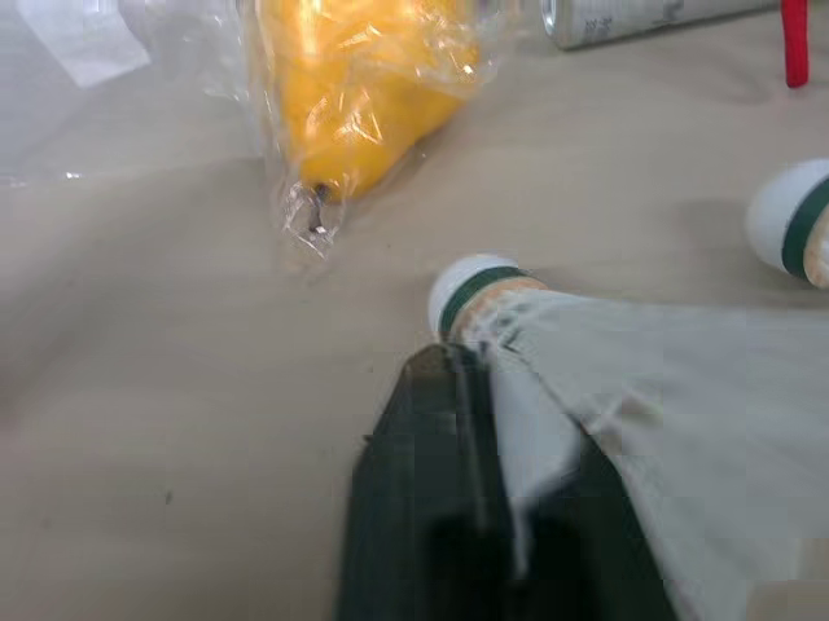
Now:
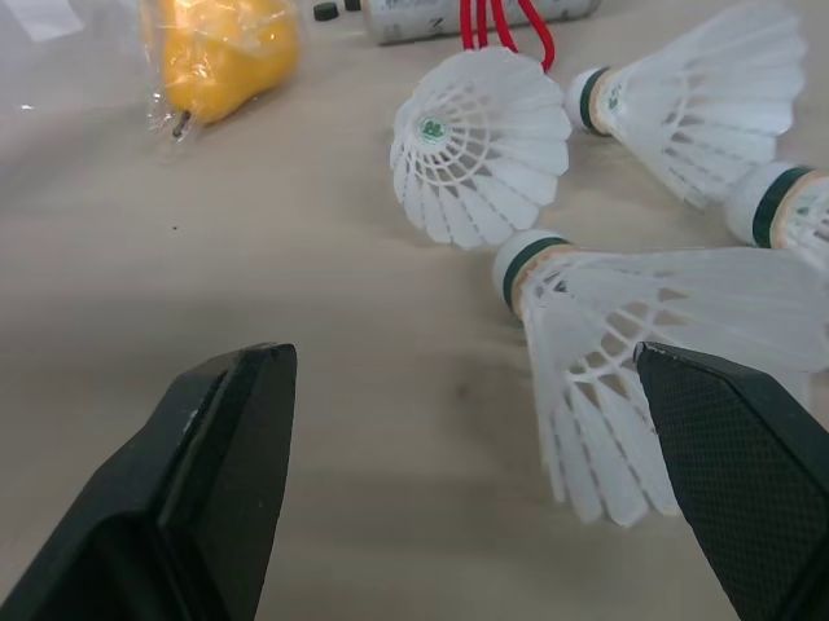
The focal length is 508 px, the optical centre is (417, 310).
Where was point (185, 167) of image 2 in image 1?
[332, 283]
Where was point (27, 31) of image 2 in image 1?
[76, 73]
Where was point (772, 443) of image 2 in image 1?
on the gripper
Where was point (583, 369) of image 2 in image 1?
out of view
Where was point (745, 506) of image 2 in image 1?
on the gripper
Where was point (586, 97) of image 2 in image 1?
out of view
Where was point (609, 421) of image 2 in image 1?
out of view
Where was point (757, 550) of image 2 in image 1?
on the gripper
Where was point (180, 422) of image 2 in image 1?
on the gripper
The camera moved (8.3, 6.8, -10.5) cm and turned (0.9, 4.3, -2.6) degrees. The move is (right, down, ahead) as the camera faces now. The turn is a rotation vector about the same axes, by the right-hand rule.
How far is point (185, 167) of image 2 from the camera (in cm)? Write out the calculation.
Match in image 1: (332, 283)
Lens distortion: small
With the camera's turn undone = (332, 283) rotated by (-0.9, -4.3, 2.6) degrees = (293, 286)
Disparity in y = 286 - 167 = 119 px
Pixels from centre = 286 - 310 = -24 px
Depth = (focal length * move down - pixels from centre * move ahead) / disparity = (508 * 6.8 - (-24) * (-10.5)) / 119 = (3454.4 - 252) / 119 = 3202.4 / 119 = 26.9 cm
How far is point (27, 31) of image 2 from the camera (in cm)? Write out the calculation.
Match in image 1: (76, 73)
Lens distortion: small
With the camera's turn undone = (76, 73) rotated by (-0.9, -4.3, 2.6) degrees = (32, 53)
Disparity in y = 53 - 31 = 22 px
Pixels from centre = 53 - 310 = -257 px
Depth = (focal length * move down - pixels from centre * move ahead) / disparity = (508 * 6.8 - (-257) * (-10.5)) / 22 = (3454.4 - 2698.5) / 22 = 755.9 / 22 = 34.4 cm
